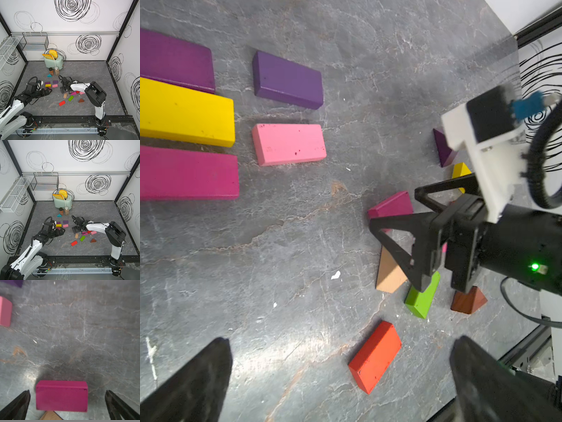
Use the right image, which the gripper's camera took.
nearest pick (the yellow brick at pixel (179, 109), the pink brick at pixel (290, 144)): The yellow brick.
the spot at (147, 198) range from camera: 13.7 cm.
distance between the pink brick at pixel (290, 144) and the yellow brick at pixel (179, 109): 7.8 cm.
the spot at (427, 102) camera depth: 36.4 cm.
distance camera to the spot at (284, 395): 19.1 cm.
